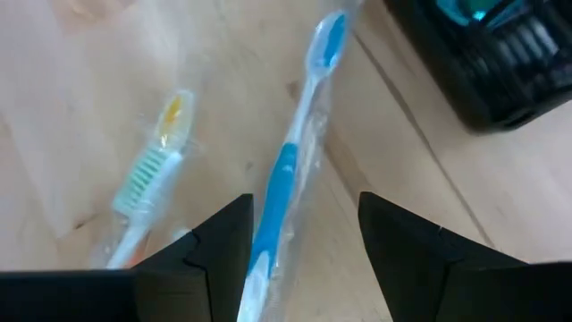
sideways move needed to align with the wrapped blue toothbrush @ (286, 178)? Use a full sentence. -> The arm's lateral step to align the jaws with the wrapped blue toothbrush @ (286, 178) is 0.4 in to the left.
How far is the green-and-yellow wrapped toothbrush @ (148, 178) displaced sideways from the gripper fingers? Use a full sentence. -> The left/right gap between the gripper fingers and the green-and-yellow wrapped toothbrush @ (148, 178) measures 2.9 in to the left.
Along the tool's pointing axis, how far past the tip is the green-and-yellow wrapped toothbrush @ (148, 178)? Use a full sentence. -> The fingertips would come level with the green-and-yellow wrapped toothbrush @ (148, 178) after a forward move of 1.1 in.
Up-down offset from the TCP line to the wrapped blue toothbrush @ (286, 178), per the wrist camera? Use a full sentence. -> In the gripper's frame, the wrapped blue toothbrush @ (286, 178) sits relative to its pointing line, up or down, at 0.1 in up.
